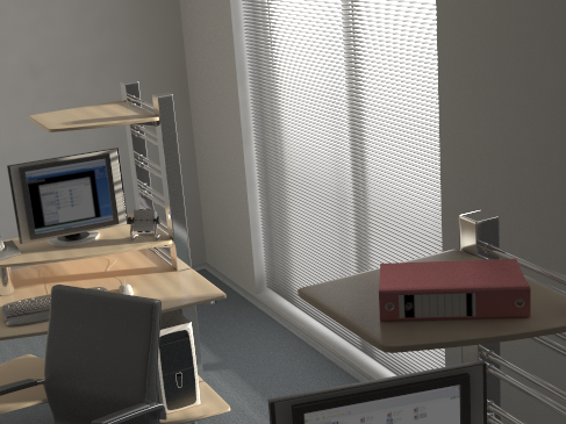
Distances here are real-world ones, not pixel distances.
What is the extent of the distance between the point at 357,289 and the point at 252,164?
3.70m

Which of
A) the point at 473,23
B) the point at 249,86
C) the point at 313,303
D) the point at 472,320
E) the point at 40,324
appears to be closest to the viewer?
the point at 472,320

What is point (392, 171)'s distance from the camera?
4.70 m

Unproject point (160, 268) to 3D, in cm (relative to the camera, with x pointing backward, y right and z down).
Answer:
(-489, -58, 27)

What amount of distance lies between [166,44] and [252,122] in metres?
0.92

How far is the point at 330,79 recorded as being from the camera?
5095 millimetres

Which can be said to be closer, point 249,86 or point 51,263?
point 51,263

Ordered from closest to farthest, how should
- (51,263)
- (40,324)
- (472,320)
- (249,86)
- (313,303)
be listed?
(472,320) < (313,303) < (40,324) < (51,263) < (249,86)

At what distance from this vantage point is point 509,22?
145 inches

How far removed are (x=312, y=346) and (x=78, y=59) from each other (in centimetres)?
228

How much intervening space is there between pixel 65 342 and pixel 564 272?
72.0 inches

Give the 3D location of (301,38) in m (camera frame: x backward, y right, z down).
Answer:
(-5.26, 0.09, -0.88)

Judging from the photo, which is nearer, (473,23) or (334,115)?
(473,23)

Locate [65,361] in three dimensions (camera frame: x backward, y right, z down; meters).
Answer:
(-3.80, -0.81, 0.56)

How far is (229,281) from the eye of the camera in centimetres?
665

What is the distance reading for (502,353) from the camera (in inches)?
161

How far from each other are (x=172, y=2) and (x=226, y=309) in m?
1.95

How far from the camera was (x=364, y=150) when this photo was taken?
4.92 m

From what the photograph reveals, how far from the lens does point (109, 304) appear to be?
372 centimetres

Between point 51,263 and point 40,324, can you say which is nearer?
point 40,324

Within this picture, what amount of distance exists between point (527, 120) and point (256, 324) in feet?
8.93

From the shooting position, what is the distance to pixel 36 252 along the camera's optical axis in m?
4.77

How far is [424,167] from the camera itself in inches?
176
